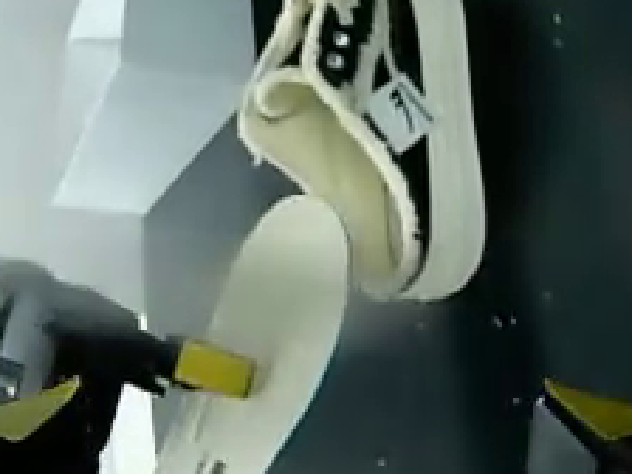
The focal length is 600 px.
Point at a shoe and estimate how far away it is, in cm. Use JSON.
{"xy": [359, 111], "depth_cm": 29.7}
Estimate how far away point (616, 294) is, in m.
0.243
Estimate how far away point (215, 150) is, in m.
0.651
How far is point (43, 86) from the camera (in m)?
1.654
